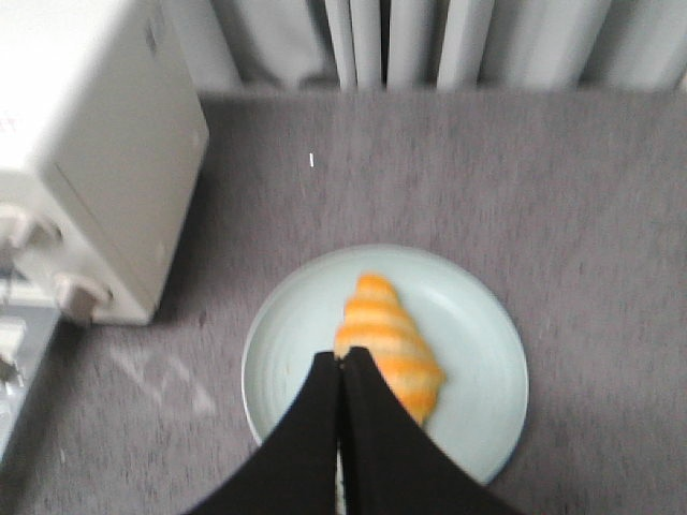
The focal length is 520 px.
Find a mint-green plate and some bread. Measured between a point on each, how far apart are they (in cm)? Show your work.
Mint-green plate: at (476, 423), depth: about 37.6 cm
Bread: at (378, 324), depth: about 37.8 cm
Difference in the image plane: about 9.8 cm
Depth difference = 37.8 - 37.6 = 0.2 cm
Total distance = sqrt(difference in the image plane^2 + depth difference^2) = sqrt(9.8^2 + 0.2^2) = 9.8 cm
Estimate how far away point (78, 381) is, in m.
0.402
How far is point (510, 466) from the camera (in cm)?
36.3
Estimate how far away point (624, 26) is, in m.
0.556
